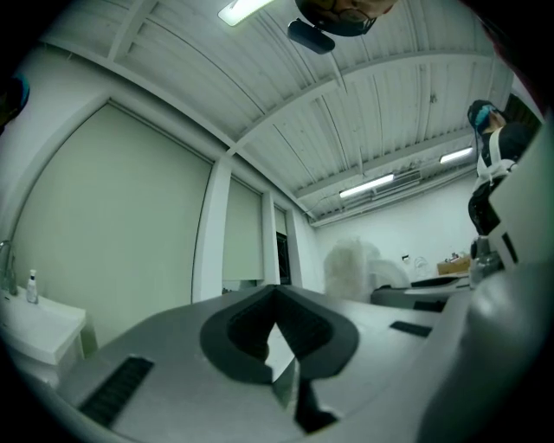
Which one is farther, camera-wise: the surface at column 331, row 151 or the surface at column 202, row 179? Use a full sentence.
Of the two, the surface at column 331, row 151 and the surface at column 202, row 179, the farther is the surface at column 331, row 151.

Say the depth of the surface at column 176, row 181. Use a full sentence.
Seen from the camera, the surface at column 176, row 181 lies at a depth of 1.04 m.

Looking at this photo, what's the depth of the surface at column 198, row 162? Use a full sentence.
The surface at column 198, row 162 is at a depth of 1.32 m.

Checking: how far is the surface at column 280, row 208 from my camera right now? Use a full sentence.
The surface at column 280, row 208 appears at a camera distance of 2.81 m.

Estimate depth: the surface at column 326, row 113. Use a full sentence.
The estimated depth of the surface at column 326, row 113 from the camera is 1.30 m.

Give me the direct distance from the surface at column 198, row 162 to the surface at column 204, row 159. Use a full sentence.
The 3D distance between the surface at column 198, row 162 and the surface at column 204, row 159 comes to 0.09 m.

